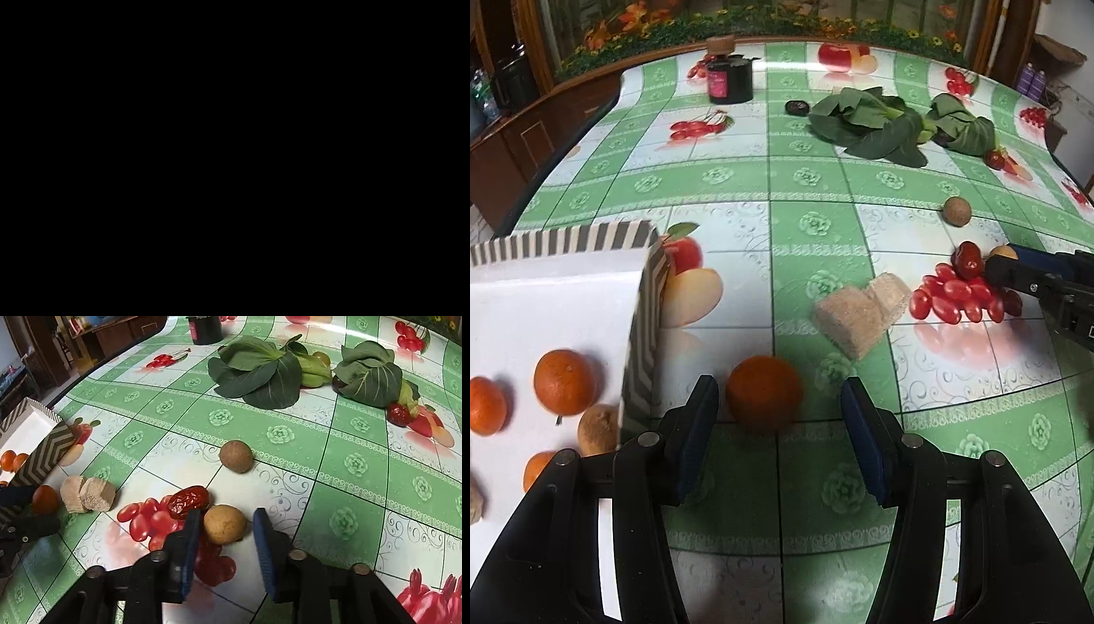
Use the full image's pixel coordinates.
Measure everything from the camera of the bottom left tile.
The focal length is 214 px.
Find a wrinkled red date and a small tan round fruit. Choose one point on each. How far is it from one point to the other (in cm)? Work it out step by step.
Wrinkled red date: pixel (188, 497), depth: about 12.9 cm
Small tan round fruit: pixel (225, 524), depth: about 10.9 cm
Gap across the image: about 2.5 cm
Depth gap = 12.9 - 10.9 = 2.0 cm
Distance = sqrt(gap across the image^2 + depth gap^2) = sqrt(2.5^2 + 2.0^2) = 3.2 cm
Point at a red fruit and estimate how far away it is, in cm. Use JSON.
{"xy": [399, 415], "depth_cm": 15.3}
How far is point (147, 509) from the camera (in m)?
0.145
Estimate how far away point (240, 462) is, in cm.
14.2
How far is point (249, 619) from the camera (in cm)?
9.1
